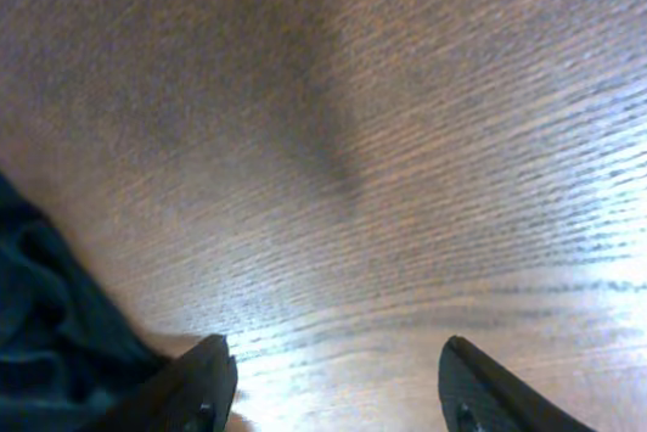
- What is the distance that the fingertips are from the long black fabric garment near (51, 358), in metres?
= 0.197
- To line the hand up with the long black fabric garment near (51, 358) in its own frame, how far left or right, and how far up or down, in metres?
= left 0.154; down 0.088
